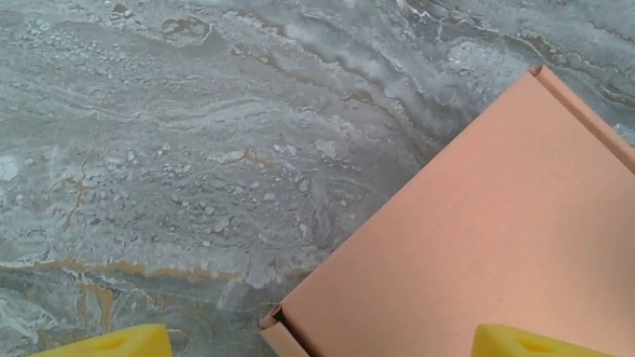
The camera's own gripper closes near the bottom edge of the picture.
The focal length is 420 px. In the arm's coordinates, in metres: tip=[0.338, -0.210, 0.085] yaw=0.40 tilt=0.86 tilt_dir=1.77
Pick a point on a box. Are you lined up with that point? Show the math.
Box: at (523, 229)
Where the gripper would land, going straight down: (293, 352)
Error right in the image ≈ 0.079 m
Error up in the image ≈ 0.040 m
Image right, in the arm's axes = (cos(yaw), sin(yaw)) = (cos(0.40), sin(0.40)) = (0.921, 0.389)
Image up, in the arm's axes = (-sin(yaw), cos(yaw)) = (-0.389, 0.921)
Move = error right · image right + error up · image up = 0.079 · (0.921, 0.389) + 0.040 · (-0.389, 0.921) = (0.057, 0.068) m
Target = tip + move = (0.338, -0.210) + (0.057, 0.068) = (0.395, -0.142) m
Distance to move = √(0.057² + 0.068²) = 0.089 m
Lined up (within 0.02 m)? 0.089 ≥ 0.02, so no
